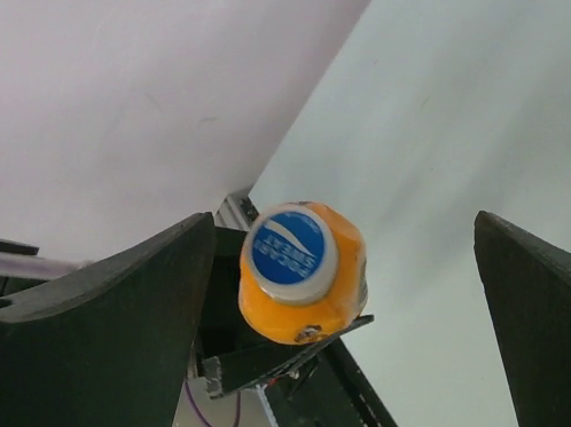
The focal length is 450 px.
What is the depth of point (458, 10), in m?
0.622
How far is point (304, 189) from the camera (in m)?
0.729
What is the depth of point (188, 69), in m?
0.732
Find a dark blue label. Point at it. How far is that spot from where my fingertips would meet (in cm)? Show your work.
Where the fingertips would meet: pixel (343, 222), depth ~ 14.9 cm
Dark blue label: pixel (289, 247), depth ~ 18.6 cm
Forward = object depth - fingertip depth = 18.6 - 14.9 = 3.7 cm
Right of the fingertips ~ -2.3 cm
Down from the fingertips ~ 1.5 cm
Distance = sqrt(forward**2 + right**2 + down**2) = sqrt(3.7**2 + (-2.3)**2 + 1.5**2) = 4.6 cm
